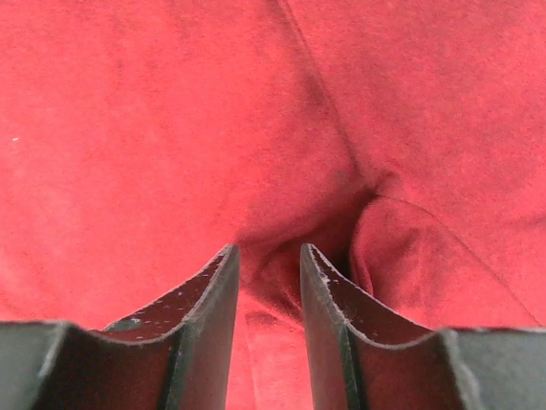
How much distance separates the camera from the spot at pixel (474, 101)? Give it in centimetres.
13.2 centimetres
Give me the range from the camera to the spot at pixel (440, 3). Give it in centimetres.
11.9 centimetres
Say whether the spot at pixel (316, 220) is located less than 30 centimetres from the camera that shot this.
Yes
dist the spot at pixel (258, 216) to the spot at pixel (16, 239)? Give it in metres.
0.102 metres
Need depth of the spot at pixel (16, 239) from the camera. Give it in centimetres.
15.7 centimetres
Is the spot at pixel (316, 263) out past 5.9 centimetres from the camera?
Yes
